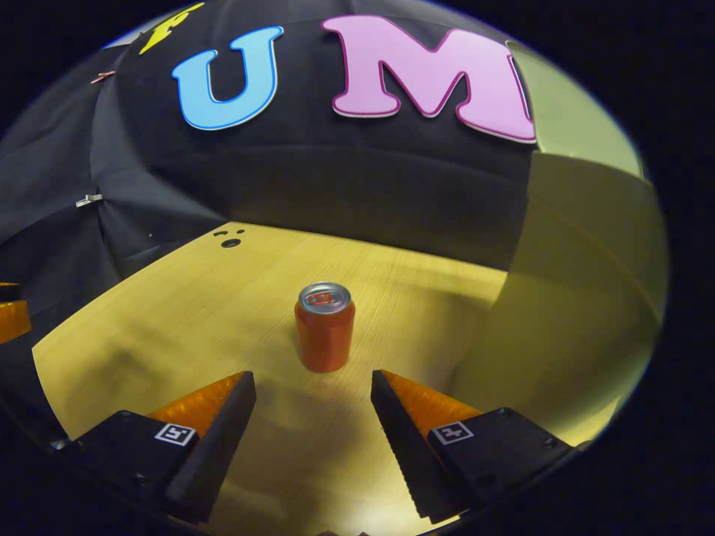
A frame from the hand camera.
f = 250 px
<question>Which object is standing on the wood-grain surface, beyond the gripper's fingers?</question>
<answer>A red can with a silver top</answer>
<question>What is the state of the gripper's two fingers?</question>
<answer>The gripper's fingers are open, with nothing held between them.</answer>
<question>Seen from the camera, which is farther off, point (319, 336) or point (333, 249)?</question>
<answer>point (333, 249)</answer>
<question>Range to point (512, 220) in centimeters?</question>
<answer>40.0 cm</answer>
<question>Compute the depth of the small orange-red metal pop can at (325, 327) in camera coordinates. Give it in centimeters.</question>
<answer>22.4 cm</answer>
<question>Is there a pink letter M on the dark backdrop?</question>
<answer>Yes, a pink letter M is displayed on the dark backdrop.</answer>
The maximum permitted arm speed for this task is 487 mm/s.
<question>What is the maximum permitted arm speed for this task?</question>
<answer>487 mm/s</answer>
